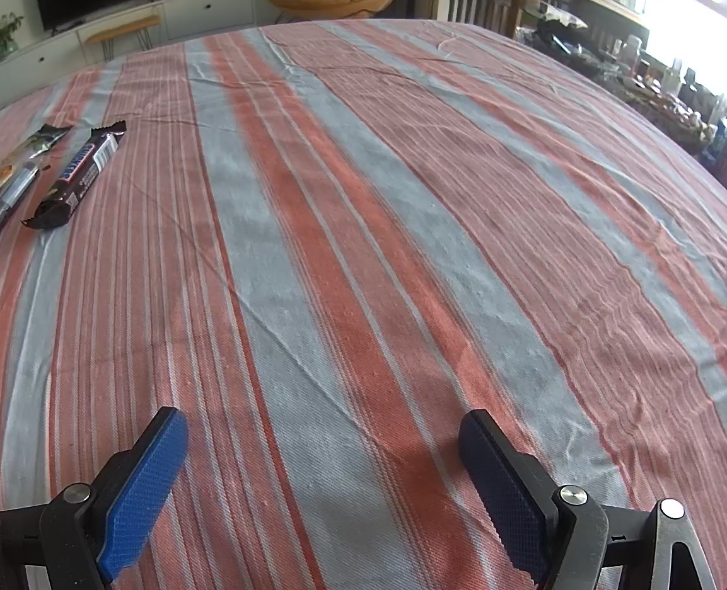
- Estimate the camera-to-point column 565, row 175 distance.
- 22.9 centimetres
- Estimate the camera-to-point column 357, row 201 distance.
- 19.0 centimetres
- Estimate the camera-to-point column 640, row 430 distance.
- 12.0 centimetres
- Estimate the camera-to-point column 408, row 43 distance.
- 41.0 centimetres
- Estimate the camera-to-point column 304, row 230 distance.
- 17.3 centimetres
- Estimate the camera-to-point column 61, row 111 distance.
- 28.0 centimetres
